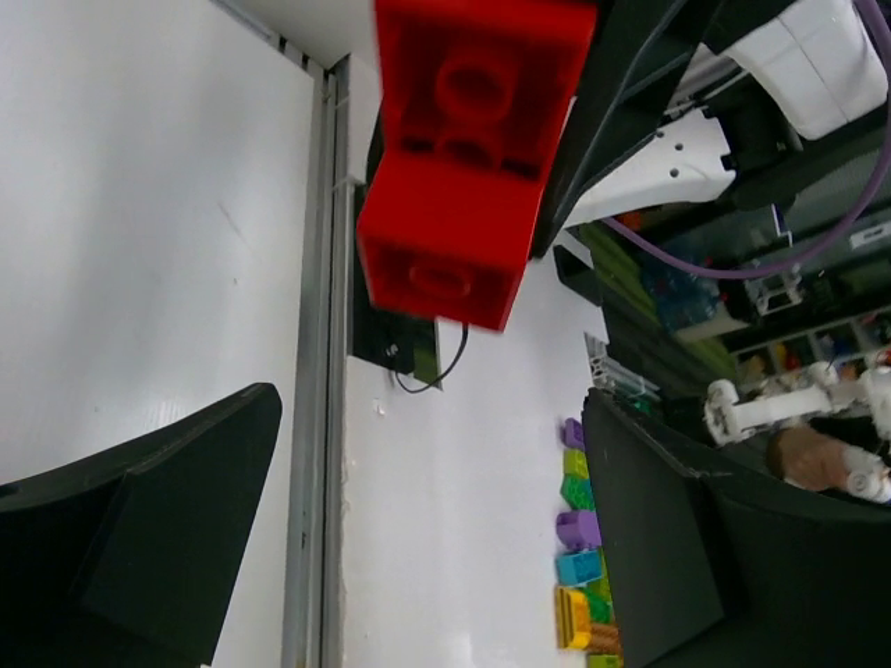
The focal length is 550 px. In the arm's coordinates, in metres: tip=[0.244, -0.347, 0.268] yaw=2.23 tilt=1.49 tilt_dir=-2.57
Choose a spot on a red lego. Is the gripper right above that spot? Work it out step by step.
Red lego: pixel (481, 75)
Spot straight below the gripper: (95, 537)
Error right in the image ≈ -0.054 m, after correcting for the viewing angle (in raw pixels, the point is right of the landing spot)
Error up in the image ≈ 0.015 m
Image right, in the arm's axes = (cos(yaw), sin(yaw)) = (cos(2.23), sin(2.23)) = (-0.612, 0.790)
Image up, in the arm's axes = (-sin(yaw), cos(yaw)) = (-0.790, -0.612)
Move = error right · image right + error up · image up = -0.054 · (-0.612, 0.790) + 0.015 · (-0.790, -0.612) = (0.021, -0.052) m
New position = tip + move = (0.244, -0.347) + (0.021, -0.052) = (0.265, -0.399) m
Distance to move = √(0.021² + (-0.052)²) = 0.056 m
Lined up (within 0.02 m)? 0.056 ≥ 0.02, so no
